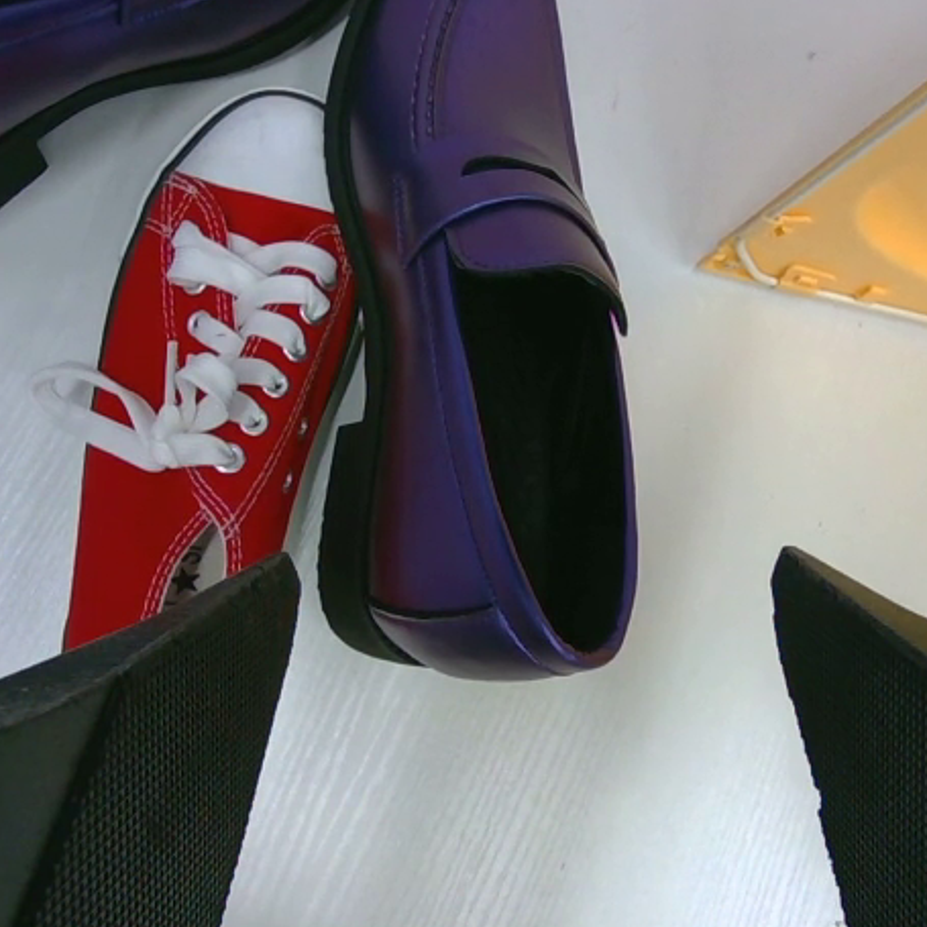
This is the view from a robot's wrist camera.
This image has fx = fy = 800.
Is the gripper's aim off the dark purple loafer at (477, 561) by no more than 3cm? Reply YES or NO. NO
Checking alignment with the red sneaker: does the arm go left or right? Left
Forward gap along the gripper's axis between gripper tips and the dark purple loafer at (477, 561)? 4.2cm
